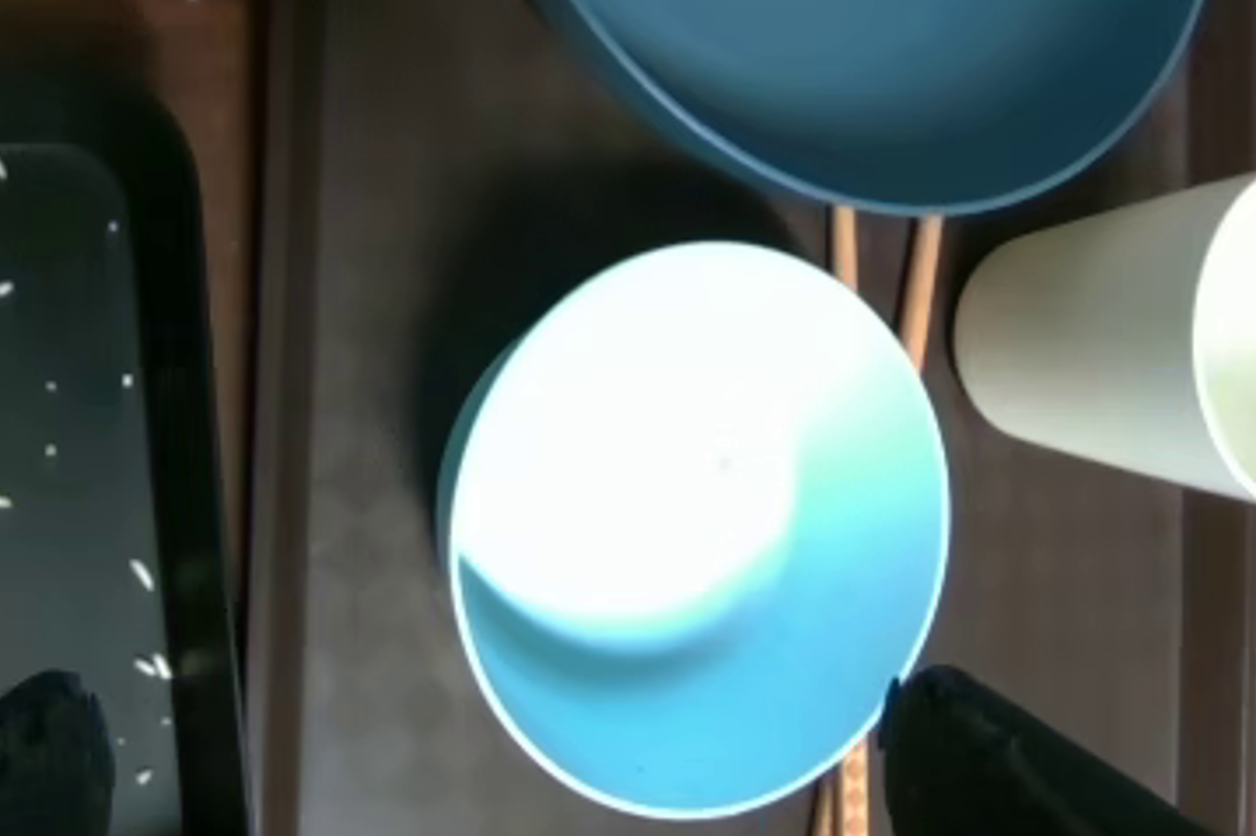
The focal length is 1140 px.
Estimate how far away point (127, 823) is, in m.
0.085
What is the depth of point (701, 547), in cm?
28.5
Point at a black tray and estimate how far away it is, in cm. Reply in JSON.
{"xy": [71, 358], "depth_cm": 23.7}
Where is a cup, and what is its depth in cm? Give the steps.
Position in the image: (1191, 330)
Edge pixels: (1158, 201), (1231, 493)
Size in the image = sqrt((1231 - 1158)^2 + (493 - 201)^2) = 301 px
Real size ≈ 6.7 cm
Distance from the camera = focal length * real size / size in the image = 1140 * 6.7 / 301 = 25.4 cm
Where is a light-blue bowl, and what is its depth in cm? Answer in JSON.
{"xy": [694, 477], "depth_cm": 28.4}
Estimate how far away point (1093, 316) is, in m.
0.264
